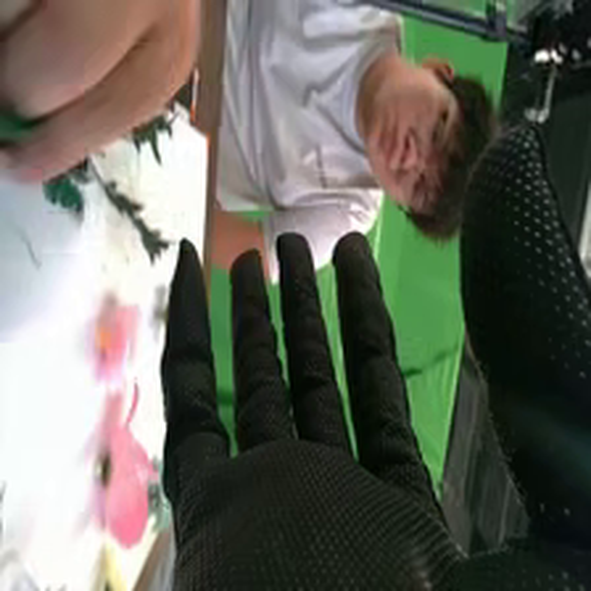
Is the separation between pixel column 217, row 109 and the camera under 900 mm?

Yes

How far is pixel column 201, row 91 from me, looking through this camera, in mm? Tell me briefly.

It's 408 mm away.

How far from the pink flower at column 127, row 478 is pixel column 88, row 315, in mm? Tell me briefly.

roughly 82 mm

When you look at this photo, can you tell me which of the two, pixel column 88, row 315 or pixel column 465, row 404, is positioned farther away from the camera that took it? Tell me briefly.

Pixel column 465, row 404, it's more distant.

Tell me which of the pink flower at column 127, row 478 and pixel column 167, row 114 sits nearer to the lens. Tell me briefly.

That's the pink flower at column 127, row 478.

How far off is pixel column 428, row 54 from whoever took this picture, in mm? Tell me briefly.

Looks like 1391 mm.

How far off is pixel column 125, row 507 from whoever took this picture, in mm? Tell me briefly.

Maybe 238 mm.

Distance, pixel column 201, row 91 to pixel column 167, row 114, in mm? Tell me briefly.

Roughly 108 mm.

